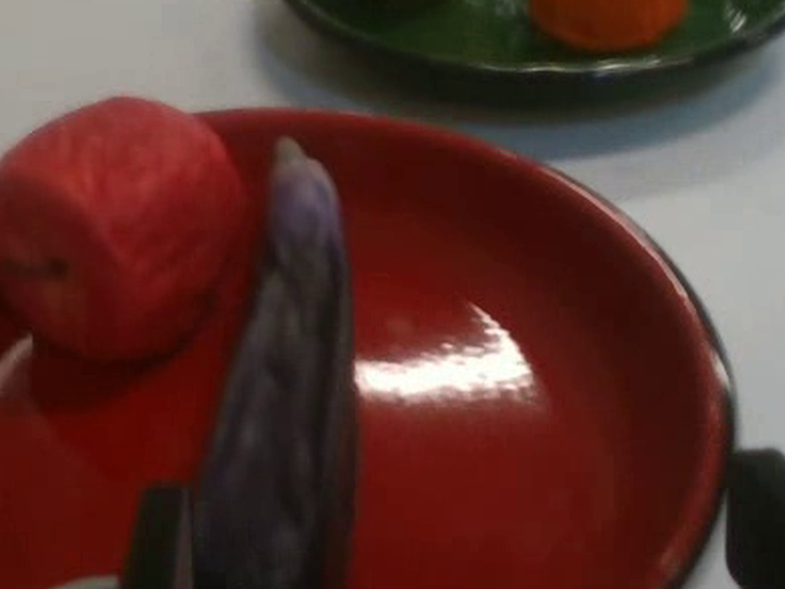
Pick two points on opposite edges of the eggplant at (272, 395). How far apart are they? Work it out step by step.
True size ≈ 3.3 cm
Opposite edges: (224, 388), (355, 409)
Size in the image = √((355 − 224)² + (409 − 388)²) = 133 px
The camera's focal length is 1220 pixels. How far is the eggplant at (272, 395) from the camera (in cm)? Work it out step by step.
Distance = focal length × true size ÷ size in the image = 1220 × 3.3 ÷ 133 = 30.3 cm
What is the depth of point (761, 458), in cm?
16.4
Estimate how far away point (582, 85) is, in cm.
43.2
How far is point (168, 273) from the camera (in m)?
0.342
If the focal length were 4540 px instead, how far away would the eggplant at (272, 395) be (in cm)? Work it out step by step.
Distance = focal length × true size ÷ size in the image = 4540 × 3.3 ÷ 133 = 112.6 cm
